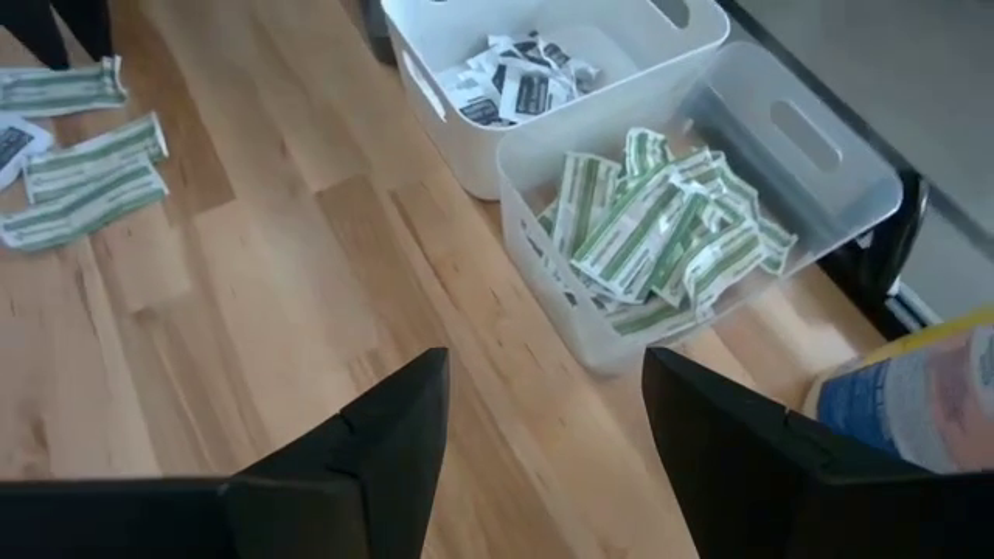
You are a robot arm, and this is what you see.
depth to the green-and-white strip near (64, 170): 13 in.
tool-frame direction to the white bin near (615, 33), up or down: Up.
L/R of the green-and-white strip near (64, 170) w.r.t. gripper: Left.
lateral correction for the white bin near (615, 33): Right.
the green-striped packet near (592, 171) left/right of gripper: Right.
